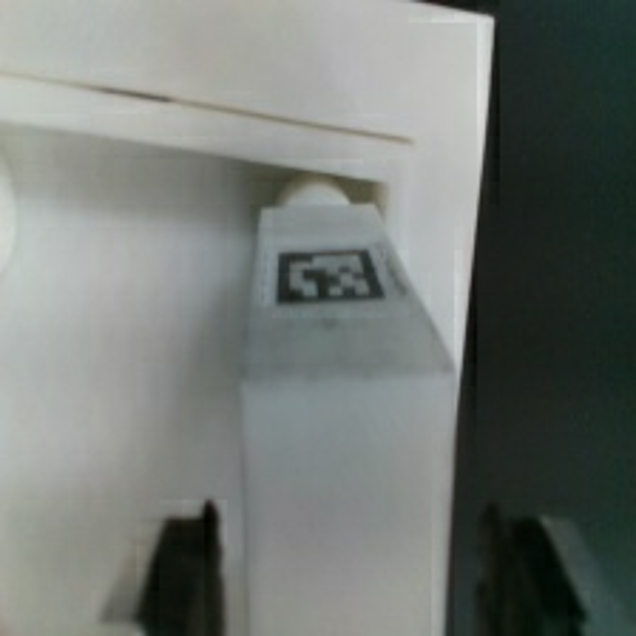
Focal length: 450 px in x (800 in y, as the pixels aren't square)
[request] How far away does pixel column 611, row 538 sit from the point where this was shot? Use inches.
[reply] 7.3 in
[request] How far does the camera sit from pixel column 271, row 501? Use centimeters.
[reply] 7.0 cm
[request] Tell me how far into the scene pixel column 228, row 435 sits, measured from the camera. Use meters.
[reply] 0.168 m
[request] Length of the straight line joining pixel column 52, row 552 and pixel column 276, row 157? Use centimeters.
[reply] 12.6 cm
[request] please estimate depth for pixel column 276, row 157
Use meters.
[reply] 0.126 m
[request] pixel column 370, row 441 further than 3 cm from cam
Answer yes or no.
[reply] yes
